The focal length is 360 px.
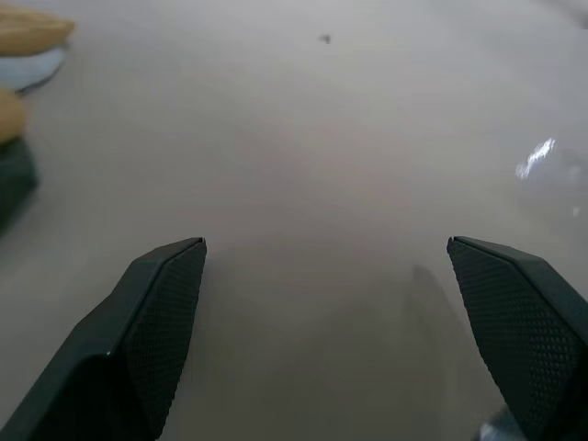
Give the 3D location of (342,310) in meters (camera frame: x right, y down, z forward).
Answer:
(0.012, 0.023, 0.094)

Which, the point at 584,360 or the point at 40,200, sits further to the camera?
the point at 40,200

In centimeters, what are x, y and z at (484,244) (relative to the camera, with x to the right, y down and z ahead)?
(4.6, 0.6, 8.7)

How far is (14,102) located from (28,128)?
0.43 inches

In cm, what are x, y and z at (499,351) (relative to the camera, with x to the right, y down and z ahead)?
(4.3, 2.7, 7.5)

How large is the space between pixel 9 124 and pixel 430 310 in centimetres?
13.7

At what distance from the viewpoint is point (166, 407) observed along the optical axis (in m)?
0.068

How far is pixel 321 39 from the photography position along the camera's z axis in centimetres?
19.1

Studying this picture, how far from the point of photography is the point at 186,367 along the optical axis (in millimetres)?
79

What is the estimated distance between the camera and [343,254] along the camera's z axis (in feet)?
0.350

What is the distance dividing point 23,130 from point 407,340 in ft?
0.451

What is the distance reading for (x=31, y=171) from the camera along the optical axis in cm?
11.3

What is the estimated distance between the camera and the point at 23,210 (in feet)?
0.337

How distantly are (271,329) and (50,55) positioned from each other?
15.5 centimetres

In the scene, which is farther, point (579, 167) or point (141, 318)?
point (579, 167)

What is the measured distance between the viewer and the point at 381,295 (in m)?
0.098

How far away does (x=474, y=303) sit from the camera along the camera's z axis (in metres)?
0.085

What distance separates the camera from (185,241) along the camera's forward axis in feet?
0.319

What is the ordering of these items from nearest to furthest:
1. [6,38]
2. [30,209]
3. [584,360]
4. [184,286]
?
[584,360], [184,286], [30,209], [6,38]

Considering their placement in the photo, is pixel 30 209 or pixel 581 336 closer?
pixel 581 336

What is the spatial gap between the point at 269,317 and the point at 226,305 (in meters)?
0.011

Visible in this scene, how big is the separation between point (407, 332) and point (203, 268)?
0.056m

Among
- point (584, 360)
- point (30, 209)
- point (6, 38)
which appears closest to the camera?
point (584, 360)
